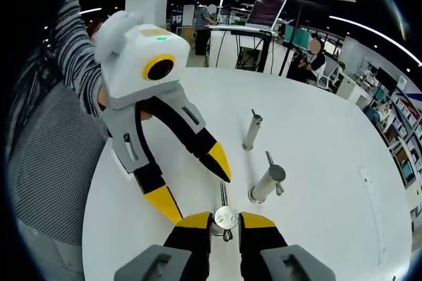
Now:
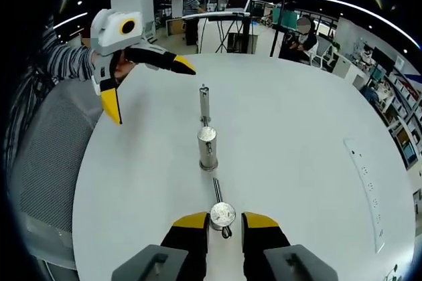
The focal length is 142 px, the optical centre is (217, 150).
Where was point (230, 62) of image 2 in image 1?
[256, 82]
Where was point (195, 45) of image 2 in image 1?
[204, 55]
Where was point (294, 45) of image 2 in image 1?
[302, 64]
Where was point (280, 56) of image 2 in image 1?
[288, 75]
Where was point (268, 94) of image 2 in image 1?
[297, 121]
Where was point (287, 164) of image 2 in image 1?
[319, 195]
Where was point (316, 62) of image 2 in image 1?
[322, 82]
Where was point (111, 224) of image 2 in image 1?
hidden
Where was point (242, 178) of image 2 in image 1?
[285, 210]
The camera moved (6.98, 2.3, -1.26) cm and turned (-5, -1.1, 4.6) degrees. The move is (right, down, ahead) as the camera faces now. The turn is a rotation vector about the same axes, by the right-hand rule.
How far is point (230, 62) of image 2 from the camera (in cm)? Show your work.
Match in image 1: (256, 82)
Lens distortion: too large to triangulate
Depth by eye ~ 39.5 cm
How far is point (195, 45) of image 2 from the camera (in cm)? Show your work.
Match in image 1: (204, 55)
Lens distortion: too large to triangulate
Depth by eye ~ 268.8 cm
